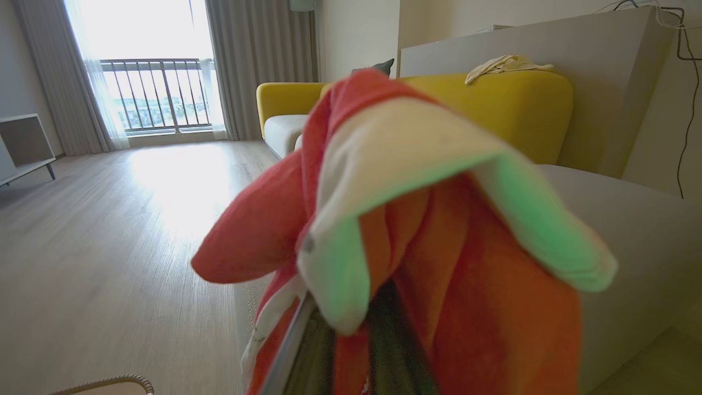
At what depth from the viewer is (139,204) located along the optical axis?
5.019ft

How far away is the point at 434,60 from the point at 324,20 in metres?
2.094

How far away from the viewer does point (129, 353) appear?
0.658 m

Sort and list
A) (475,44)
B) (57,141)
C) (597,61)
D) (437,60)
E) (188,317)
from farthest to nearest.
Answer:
(57,141) > (437,60) > (475,44) > (597,61) > (188,317)

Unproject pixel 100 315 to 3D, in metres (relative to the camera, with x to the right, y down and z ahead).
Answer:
(-0.735, 0.341, 0.773)

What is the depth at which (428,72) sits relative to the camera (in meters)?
1.721

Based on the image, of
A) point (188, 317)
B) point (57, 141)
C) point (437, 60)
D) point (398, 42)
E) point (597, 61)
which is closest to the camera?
point (188, 317)

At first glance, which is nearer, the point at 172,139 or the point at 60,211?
the point at 60,211

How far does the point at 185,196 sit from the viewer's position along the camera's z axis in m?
1.631

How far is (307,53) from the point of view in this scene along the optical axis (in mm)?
3436

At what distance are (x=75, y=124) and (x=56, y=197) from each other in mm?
1537

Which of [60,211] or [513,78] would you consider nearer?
[513,78]

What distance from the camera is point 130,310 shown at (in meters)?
0.790

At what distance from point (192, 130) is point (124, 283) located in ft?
9.178

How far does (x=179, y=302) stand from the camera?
0.821 metres

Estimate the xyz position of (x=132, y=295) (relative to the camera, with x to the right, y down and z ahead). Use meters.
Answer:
(-0.697, 0.308, 0.852)

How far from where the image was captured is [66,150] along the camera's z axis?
2662 mm

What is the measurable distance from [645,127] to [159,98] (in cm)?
397.2

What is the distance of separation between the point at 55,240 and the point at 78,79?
2.328m

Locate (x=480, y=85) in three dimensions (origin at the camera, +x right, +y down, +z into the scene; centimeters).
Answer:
(53.6, -46.8, 112.1)

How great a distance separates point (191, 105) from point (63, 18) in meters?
1.291

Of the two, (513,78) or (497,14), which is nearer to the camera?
(513,78)

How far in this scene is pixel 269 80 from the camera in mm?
3342
